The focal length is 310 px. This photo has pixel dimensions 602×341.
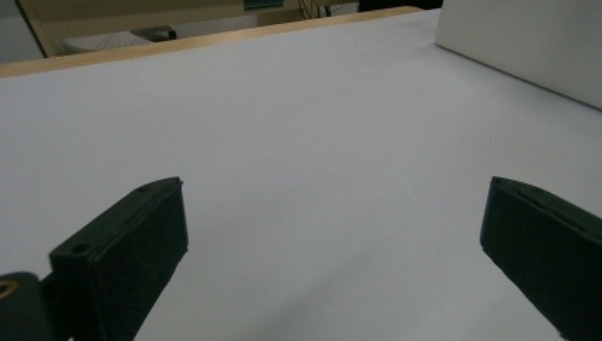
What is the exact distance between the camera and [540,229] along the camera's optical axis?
7.3 centimetres

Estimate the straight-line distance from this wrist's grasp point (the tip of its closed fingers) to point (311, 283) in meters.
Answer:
0.070

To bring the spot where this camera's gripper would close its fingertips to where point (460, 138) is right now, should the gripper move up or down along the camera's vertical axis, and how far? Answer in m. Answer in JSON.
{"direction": "up", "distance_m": 0.036}

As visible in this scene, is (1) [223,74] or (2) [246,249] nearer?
(2) [246,249]

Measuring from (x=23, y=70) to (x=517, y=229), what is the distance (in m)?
0.485

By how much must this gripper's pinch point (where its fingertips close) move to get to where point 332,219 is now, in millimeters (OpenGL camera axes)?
(10, -23, -80)

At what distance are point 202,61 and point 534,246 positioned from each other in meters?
0.362

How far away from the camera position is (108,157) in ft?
0.738

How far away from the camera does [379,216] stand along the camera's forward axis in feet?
0.649

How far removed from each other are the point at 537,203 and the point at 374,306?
0.332 feet

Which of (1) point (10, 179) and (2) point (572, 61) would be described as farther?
(2) point (572, 61)

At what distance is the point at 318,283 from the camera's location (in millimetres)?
161

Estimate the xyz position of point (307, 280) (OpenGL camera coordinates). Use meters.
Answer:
(0.003, -0.058, -0.162)

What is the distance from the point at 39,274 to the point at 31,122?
160 millimetres

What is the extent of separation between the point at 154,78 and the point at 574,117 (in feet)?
1.408

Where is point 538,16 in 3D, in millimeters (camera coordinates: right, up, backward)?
(253, 164, -325)

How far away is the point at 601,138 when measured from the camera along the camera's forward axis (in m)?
0.280

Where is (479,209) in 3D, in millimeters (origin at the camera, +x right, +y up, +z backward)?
(120, -26, -207)

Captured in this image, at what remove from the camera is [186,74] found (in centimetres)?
33.1

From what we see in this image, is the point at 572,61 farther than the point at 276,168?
Yes

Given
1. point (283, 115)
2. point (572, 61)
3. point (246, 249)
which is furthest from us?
point (572, 61)

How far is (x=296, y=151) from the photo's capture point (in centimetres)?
24.2

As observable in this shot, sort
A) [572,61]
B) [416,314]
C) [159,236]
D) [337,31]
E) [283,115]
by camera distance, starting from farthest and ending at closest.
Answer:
[337,31], [572,61], [283,115], [416,314], [159,236]

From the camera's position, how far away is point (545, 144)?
0.269 m

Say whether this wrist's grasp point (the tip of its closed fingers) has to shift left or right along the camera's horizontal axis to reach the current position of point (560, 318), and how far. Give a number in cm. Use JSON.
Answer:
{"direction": "right", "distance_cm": 5.0}

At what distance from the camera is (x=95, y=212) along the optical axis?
0.614 ft

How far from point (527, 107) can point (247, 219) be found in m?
0.313
